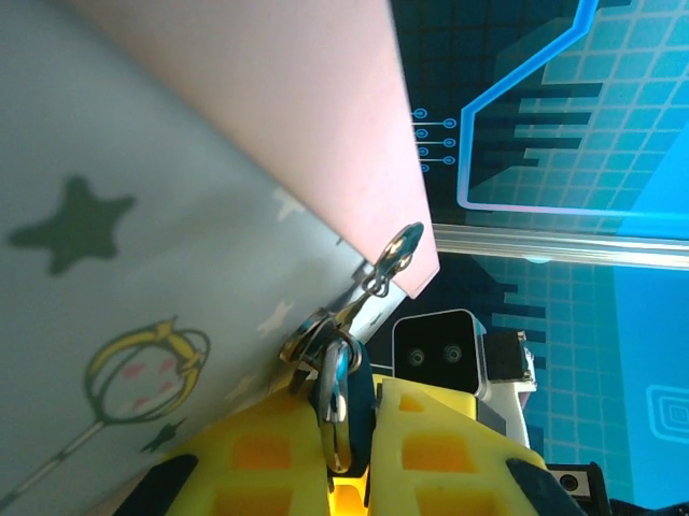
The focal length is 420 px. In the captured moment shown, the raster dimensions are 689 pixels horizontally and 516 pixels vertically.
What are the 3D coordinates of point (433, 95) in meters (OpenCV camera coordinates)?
(0.115, -0.210, 0.540)

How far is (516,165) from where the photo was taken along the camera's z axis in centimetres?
61.7

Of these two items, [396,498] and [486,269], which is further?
[486,269]

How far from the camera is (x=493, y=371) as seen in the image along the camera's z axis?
7.55 inches

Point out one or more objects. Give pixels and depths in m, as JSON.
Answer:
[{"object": "padlock", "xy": [329, 361], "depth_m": 0.073}, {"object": "tin", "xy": [160, 216], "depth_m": 0.040}]

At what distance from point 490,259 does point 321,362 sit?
0.747m

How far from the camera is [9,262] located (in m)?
0.033

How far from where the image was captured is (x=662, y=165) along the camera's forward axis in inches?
21.73

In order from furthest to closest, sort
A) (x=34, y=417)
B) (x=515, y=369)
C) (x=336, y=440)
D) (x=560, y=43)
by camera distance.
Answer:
1. (x=560, y=43)
2. (x=515, y=369)
3. (x=336, y=440)
4. (x=34, y=417)

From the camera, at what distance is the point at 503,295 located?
0.734 meters

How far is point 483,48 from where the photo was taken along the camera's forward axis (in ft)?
1.539

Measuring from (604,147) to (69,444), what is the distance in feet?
2.132

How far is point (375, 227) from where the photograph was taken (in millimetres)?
73

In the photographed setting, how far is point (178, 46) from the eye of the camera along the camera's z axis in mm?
33

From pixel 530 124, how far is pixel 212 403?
0.582m

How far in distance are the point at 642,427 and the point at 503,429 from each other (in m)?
0.617

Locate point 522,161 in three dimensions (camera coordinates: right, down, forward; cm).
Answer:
(25.9, -13.9, 60.7)

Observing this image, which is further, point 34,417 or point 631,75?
point 631,75
